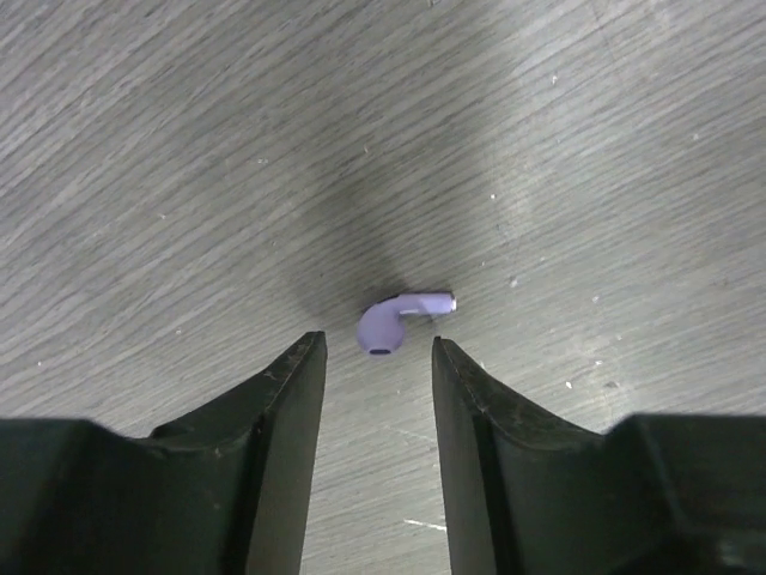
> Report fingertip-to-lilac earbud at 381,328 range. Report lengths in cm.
0.5 centimeters.
